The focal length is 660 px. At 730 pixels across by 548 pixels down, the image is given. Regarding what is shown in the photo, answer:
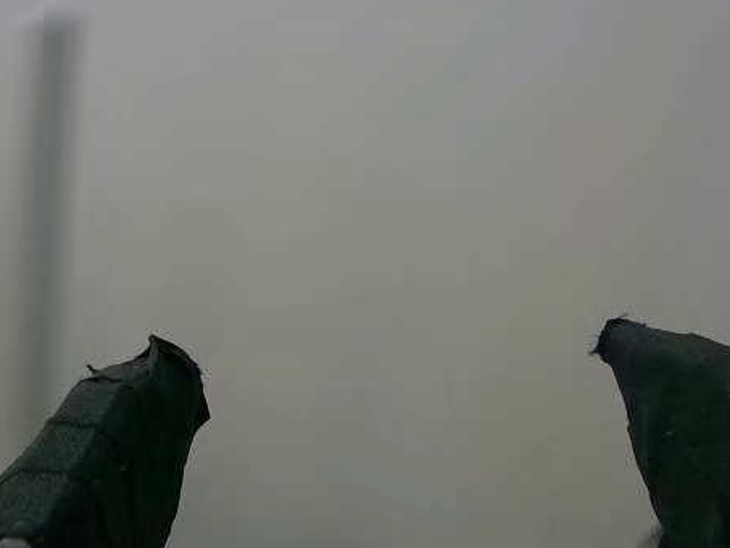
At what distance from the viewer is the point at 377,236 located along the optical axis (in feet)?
1.544

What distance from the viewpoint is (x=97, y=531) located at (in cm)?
6.8

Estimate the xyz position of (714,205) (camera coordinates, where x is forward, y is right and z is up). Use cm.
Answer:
(38.9, 20.6, 4.0)

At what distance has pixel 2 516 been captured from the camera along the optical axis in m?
0.062

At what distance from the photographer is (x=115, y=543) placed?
0.236 feet

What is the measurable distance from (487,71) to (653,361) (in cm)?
37.8

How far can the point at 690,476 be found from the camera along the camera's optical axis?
82mm

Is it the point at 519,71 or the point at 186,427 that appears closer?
the point at 186,427

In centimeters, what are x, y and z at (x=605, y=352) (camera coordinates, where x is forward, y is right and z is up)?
(11.0, 4.0, -1.3)

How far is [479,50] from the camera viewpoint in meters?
0.441

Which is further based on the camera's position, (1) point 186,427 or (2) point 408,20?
(2) point 408,20

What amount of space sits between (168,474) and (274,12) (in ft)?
1.548

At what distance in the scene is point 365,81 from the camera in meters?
0.473

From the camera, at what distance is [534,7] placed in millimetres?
426

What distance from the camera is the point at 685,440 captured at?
0.083 metres

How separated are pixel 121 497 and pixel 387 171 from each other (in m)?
0.408

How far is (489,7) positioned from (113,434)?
0.426 m

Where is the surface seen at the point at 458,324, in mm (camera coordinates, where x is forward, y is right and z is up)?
(449, 64, -36)

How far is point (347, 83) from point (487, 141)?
0.113 m

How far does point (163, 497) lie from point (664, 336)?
75 millimetres
